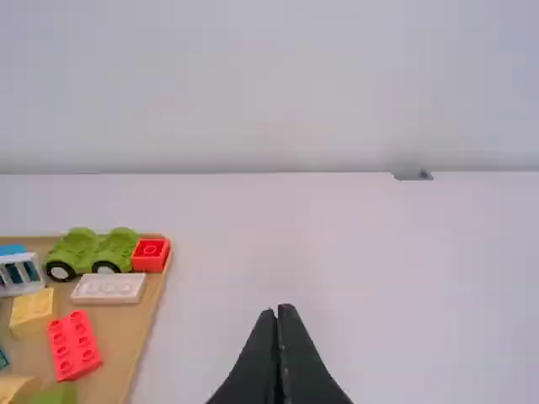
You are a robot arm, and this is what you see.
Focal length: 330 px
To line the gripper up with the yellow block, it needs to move 0.221 m left.
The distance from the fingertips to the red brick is 0.263 m.
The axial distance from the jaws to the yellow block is 0.154 m.
